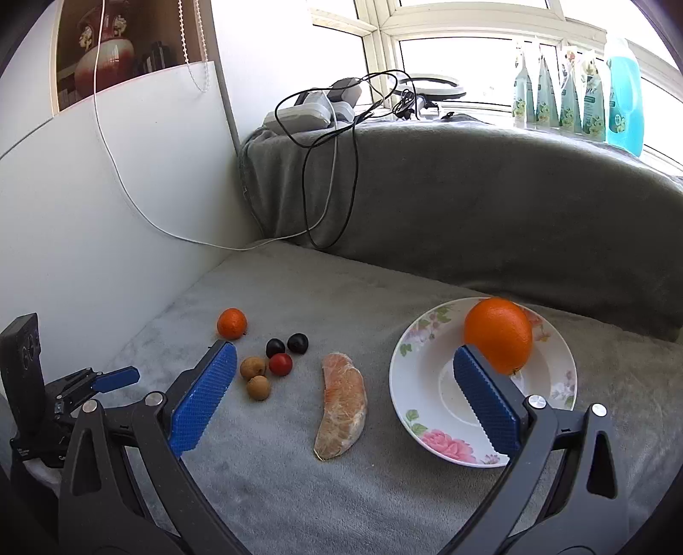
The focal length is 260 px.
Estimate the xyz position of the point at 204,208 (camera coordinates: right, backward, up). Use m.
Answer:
(-0.252, -0.423, 0.111)

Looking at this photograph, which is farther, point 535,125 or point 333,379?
point 535,125

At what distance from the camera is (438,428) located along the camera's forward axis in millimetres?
169

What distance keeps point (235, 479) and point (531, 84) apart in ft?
2.715

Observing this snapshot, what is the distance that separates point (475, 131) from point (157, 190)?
17.99 inches

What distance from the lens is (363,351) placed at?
0.876 ft

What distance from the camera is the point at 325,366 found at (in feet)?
0.820

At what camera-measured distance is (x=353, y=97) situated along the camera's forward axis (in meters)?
0.388

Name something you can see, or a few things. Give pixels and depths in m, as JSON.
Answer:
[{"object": "glossy floral plate", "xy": [431, 444], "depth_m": 0.150}, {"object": "peeled citrus segment", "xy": [342, 404], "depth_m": 0.200}, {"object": "small red fruit", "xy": [280, 364], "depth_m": 0.253}, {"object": "mandarin", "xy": [231, 322], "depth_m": 0.298}]

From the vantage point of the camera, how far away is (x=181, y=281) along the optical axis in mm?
412

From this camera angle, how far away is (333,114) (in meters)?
0.371

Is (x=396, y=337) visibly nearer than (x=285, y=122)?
Yes

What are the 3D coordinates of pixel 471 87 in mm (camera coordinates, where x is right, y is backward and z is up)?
(482, -727, 683)

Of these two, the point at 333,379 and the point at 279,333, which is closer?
the point at 333,379

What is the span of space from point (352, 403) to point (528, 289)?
0.855 ft

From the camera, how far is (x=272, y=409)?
22.4 centimetres

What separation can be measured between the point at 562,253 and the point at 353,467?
31.2cm

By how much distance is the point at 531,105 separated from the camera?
0.398m
